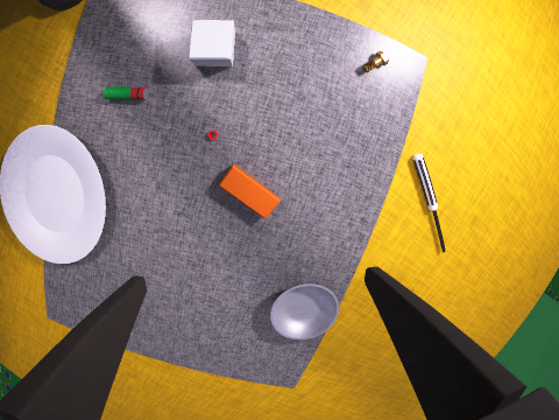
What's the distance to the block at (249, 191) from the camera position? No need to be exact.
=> 317mm
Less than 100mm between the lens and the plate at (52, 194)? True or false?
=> False
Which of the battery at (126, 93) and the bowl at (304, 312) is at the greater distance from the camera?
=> The bowl
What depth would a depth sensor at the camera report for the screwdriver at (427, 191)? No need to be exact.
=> 346mm
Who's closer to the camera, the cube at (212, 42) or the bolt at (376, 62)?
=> The cube
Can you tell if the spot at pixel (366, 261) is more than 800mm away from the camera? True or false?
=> False
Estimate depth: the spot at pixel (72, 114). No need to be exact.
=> 285mm
